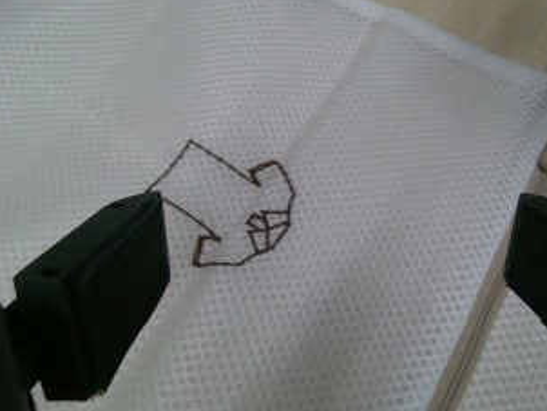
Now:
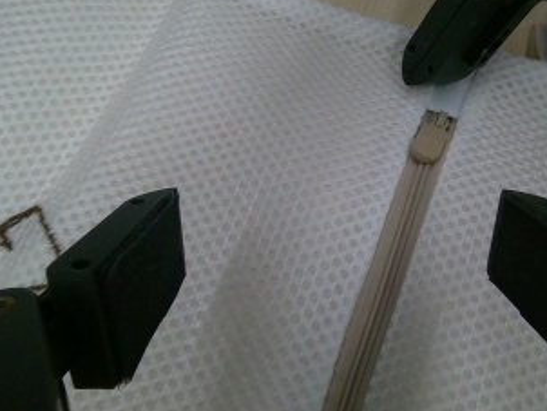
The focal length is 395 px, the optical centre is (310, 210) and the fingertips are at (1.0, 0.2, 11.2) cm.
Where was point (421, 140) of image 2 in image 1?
out of view
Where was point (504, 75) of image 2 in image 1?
out of view
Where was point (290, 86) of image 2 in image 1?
[447, 105]
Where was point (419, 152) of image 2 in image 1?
[545, 163]
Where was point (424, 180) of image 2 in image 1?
out of view
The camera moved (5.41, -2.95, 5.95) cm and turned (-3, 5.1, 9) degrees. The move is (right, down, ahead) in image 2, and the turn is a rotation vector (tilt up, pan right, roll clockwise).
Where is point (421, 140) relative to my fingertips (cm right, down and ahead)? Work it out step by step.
Match in image 1: out of view, so can't triangulate
Estimated depth ≈ 14.6 cm
Right of the camera = (x - centre x) · depth / focal length = (421 - 310) · 14.6 / 395 = 4.1 cm
Down from the camera = (y - centre y) · depth / focal length = (140 - 210) · 14.6 / 395 = -2.6 cm
Offset = (right, down, depth) - fingertips = (4.1, -2.6, 14.6) - (1.0, 0.2, 11.2) = (3.1, -2.8, 3.4) cm
If I closed now, would that point be between the fingertips? no
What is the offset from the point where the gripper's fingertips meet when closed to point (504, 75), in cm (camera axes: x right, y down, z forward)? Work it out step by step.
Match in image 1: out of view, so can't triangulate
Estimated depth ≈ 15.9 cm
Right of the camera = (x - centre x) · depth / focal length = (504 - 310) · 15.9 / 395 = 7.8 cm
Down from the camera = (y - centre y) · depth / focal length = (75 - 210) · 15.9 / 395 = -5.4 cm
Offset = (right, down, depth) - fingertips = (7.8, -5.4, 15.9) - (1.0, 0.2, 11.2) = (6.8, -5.6, 4.7) cm
If I closed now, would that point be between the fingertips? no
